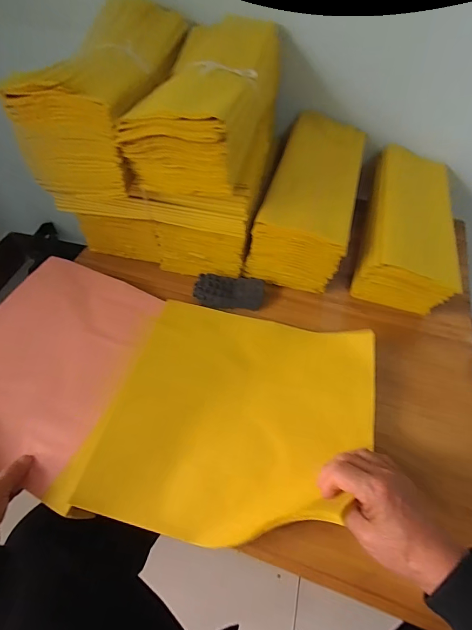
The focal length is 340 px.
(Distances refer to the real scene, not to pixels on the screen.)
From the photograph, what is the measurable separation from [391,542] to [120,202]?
53.0cm

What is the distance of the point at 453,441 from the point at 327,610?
1.651 ft

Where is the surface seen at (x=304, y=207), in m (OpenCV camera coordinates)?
(0.101, -0.158, 0.504)

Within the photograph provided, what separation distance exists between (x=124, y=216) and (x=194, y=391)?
295mm

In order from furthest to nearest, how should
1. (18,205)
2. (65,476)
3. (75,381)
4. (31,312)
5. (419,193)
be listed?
(18,205), (419,193), (31,312), (75,381), (65,476)

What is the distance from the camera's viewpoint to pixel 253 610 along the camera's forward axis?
69.3cm

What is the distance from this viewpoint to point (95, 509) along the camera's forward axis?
14.72 inches

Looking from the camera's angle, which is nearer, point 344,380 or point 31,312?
point 344,380

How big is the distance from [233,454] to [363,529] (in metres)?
0.159

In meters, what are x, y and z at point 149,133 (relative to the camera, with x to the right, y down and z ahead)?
(-0.101, -0.212, 0.401)

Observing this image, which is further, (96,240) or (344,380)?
(96,240)

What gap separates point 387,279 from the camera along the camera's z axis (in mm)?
515

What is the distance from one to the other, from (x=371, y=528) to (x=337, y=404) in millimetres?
148

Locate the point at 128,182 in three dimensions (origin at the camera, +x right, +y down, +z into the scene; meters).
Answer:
(-0.147, -0.180, 0.469)

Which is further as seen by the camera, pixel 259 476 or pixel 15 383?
pixel 15 383

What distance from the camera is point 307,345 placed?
18.79 inches

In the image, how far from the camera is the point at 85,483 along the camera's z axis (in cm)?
38.3

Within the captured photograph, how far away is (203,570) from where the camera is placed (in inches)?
27.95

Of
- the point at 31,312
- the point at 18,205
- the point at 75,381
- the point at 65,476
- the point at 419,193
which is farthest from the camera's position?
the point at 18,205

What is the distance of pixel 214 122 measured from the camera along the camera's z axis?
0.379 metres

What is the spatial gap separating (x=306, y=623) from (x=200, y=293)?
683mm

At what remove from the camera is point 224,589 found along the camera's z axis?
70.4 centimetres

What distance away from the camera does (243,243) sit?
0.531 metres
